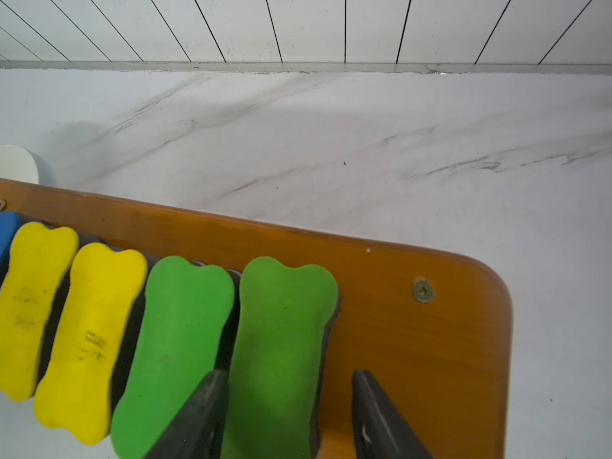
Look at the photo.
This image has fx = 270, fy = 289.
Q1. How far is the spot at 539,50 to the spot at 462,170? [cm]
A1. ~13.8 cm

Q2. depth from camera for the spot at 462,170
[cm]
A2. 27.0 cm from the camera.

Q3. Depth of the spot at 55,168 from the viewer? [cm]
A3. About 34.2 cm.

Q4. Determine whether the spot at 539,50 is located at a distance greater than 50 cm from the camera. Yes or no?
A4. No

